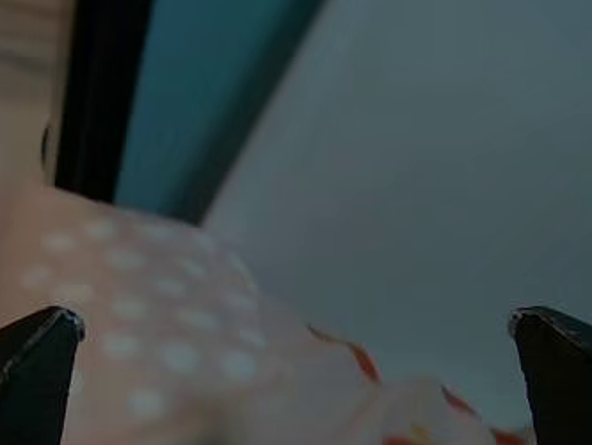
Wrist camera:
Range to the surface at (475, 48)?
0.342 m
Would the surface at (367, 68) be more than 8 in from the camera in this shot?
Yes
